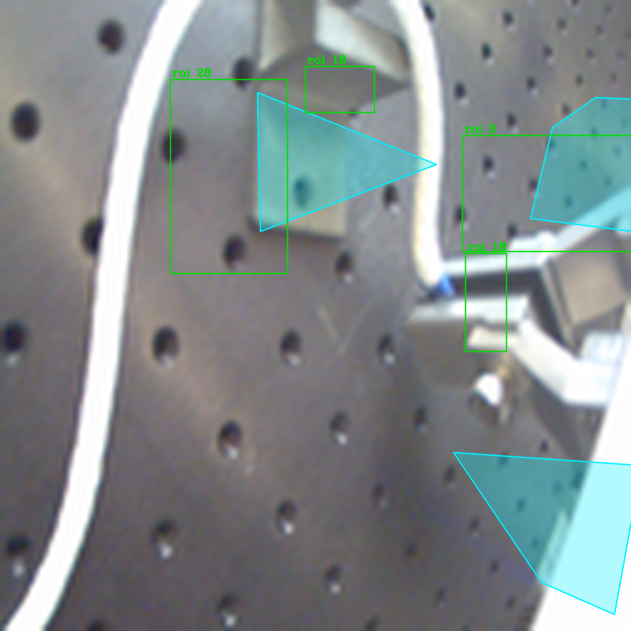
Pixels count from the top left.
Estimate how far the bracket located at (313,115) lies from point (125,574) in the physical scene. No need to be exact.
Best guess: 99 mm.
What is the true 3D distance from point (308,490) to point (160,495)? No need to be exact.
About 43 mm apart.
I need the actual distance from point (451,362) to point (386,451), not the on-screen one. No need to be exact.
39 mm
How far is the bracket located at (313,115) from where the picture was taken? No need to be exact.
The camera is 135 mm from the bracket located at (313,115).
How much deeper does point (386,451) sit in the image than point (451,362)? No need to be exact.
29 mm behind.
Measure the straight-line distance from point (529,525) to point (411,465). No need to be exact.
I get 89 mm.
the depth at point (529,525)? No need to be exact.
It's about 216 mm away.
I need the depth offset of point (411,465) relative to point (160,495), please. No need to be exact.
By about 51 mm.
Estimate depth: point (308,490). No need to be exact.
Roughly 141 mm.
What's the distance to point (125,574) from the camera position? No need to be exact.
110 mm.
